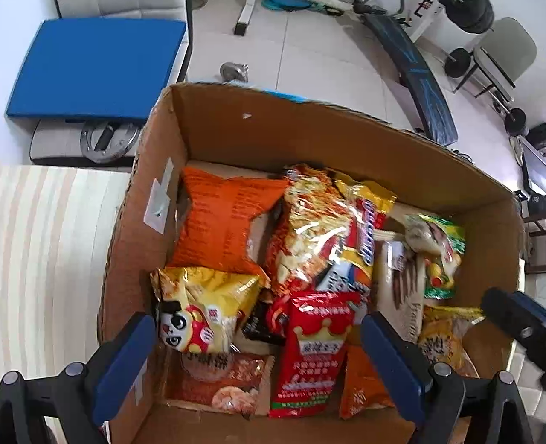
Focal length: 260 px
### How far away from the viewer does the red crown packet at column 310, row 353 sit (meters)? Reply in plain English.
The red crown packet at column 310, row 353 is at a depth of 0.186 m.

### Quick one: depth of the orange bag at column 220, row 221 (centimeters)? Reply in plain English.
From where the picture was taken, the orange bag at column 220, row 221 is about 17.6 cm away.

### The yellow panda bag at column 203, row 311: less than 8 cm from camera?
No.

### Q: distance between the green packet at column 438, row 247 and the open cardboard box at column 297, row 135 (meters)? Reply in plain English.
The estimated distance from the open cardboard box at column 297, row 135 to the green packet at column 438, row 247 is 0.166 m.

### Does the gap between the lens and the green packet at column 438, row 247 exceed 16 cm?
Yes.

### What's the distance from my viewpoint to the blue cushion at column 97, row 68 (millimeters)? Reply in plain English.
The depth of the blue cushion at column 97, row 68 is 405 mm.

